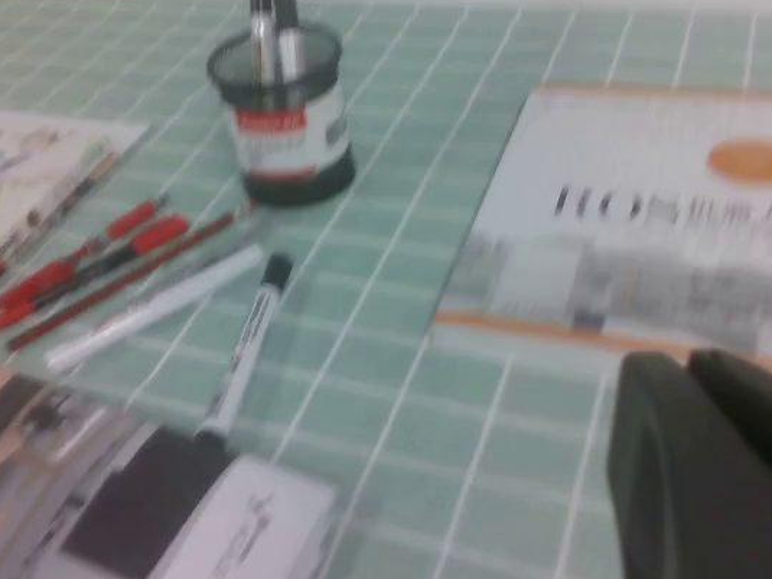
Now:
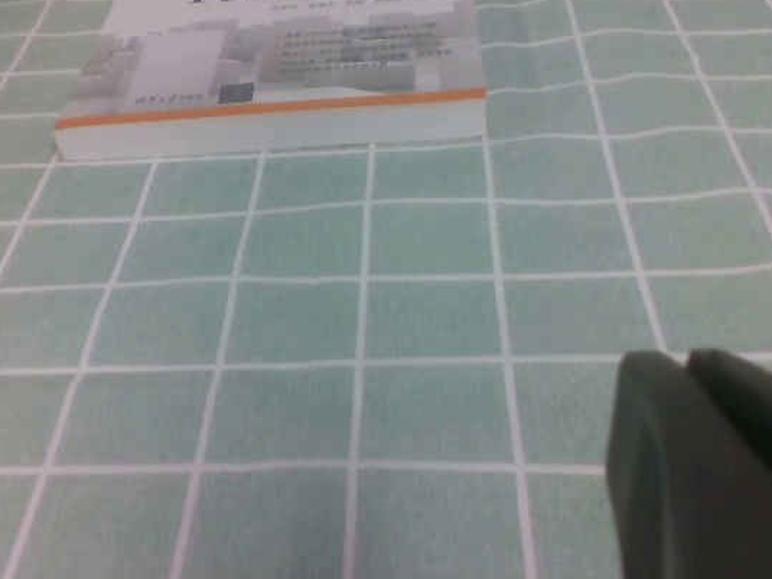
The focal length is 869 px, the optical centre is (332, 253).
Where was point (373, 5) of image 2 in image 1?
[723, 248]
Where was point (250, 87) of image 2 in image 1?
[601, 316]
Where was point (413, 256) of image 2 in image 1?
hidden
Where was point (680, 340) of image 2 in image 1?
out of view
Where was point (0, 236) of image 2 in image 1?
[384, 404]
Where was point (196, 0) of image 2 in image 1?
[558, 208]
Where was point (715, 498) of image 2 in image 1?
on the gripper
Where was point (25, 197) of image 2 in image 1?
[403, 371]
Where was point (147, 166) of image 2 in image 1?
[502, 364]
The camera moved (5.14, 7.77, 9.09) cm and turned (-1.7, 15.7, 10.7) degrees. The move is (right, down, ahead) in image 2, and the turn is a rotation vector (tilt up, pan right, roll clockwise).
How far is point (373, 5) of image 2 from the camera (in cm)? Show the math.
Same point in image 1: (723, 248)
Lens distortion: small
With the camera's turn undone = (723, 248) rotated by (1.7, -15.7, -10.7) degrees = (455, 178)
Parallax in y = 178 − 5 = 173 px
Pixels from centre = 178 − 253 = -75 px
Depth = (focal length × move down − pixels from centre × move ahead) ÷ parallax = (869 × 7.77 − (-75) × 9.09) ÷ 173 = (6752.13 − (-681.75)) ÷ 173 = 7433.88 ÷ 173 = 43.0 cm
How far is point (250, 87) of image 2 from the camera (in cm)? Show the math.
Same point in image 1: (601, 316)
Lens distortion: small
With the camera's turn undone = (601, 316) rotated by (1.7, -15.7, -10.7) degrees = (360, 261)
Parallax in y = 261 − 87 = 174 px
Pixels from centre = 261 − 253 = 8 px
Depth = (focal length × move down − pixels from centre × move ahead) ÷ parallax = (869 × 7.77 − 8 × 9.09) ÷ 174 = (6752.13 − 72.72) ÷ 174 = 6679.41 ÷ 174 = 38.4 cm
